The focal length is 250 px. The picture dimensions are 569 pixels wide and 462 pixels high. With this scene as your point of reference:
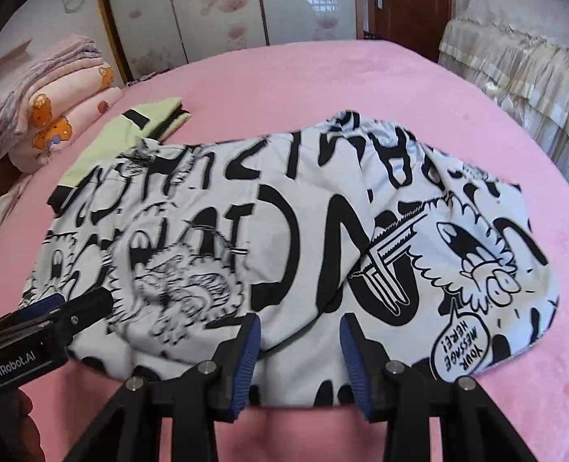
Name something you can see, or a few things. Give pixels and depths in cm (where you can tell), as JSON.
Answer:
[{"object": "cream-covered bed", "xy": [544, 76]}, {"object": "pink bed", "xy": [340, 96], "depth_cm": 40.9}]

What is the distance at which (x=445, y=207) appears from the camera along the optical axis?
0.650 feet

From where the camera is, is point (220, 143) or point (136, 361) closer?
point (136, 361)

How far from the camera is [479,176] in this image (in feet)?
0.729

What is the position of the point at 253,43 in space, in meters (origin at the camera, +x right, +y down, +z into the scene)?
(-0.262, -1.477, 1.529)

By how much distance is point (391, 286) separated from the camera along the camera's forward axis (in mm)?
161

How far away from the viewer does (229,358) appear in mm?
81

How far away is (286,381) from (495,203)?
256mm

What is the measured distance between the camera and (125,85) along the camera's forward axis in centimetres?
166.8

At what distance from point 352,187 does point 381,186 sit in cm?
4.3

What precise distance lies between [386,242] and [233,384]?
0.156 meters

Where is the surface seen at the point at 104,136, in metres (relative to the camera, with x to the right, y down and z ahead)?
(-0.425, -0.233, 0.444)

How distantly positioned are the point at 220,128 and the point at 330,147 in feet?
0.806

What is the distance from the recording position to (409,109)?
1.157 feet

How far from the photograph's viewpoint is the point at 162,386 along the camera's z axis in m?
0.067

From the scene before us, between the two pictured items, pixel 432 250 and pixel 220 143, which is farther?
pixel 220 143

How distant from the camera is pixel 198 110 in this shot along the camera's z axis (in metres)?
0.492

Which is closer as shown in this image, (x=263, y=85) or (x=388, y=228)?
(x=388, y=228)
